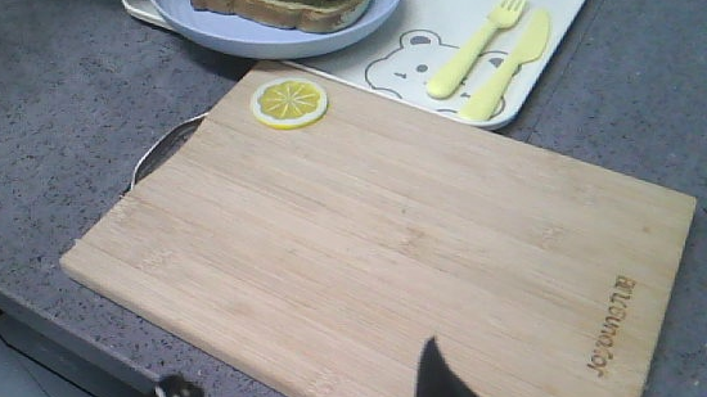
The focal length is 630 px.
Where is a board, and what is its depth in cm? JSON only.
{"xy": [400, 246], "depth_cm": 39.0}
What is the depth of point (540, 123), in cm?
47.5
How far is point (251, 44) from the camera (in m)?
0.490
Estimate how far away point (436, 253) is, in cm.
38.4
